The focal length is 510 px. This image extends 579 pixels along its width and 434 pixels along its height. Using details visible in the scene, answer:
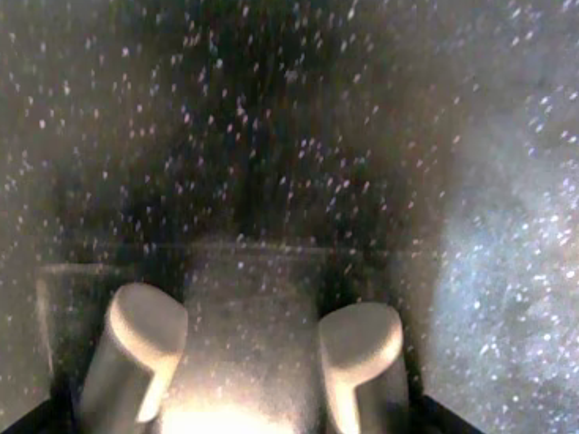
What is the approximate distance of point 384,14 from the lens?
0.07m

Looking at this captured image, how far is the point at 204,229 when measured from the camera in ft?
0.26

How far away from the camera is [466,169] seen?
0.08m

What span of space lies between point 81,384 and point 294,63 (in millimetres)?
64

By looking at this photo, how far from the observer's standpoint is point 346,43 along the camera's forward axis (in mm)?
73

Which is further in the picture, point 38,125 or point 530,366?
point 530,366

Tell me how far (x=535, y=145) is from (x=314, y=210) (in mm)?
35

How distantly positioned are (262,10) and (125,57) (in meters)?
0.02

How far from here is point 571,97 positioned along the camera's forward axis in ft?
0.27

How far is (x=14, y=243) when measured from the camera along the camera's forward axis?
78mm

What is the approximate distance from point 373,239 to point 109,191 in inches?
1.64

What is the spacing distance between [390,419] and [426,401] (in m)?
0.01

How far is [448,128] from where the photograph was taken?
80mm

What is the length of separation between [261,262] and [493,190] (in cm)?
3.8

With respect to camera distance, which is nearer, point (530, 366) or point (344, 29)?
point (344, 29)

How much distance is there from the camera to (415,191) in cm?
8.2

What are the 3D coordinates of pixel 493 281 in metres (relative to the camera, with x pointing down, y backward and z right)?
(0.011, -0.089, 0.033)

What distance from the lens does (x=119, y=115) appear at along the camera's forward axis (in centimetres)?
7.3

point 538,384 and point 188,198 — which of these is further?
point 538,384

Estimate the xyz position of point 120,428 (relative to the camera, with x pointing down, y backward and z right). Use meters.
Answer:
(0.033, -0.076, -0.027)

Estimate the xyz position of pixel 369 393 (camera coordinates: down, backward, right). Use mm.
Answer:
(27, -78, 12)
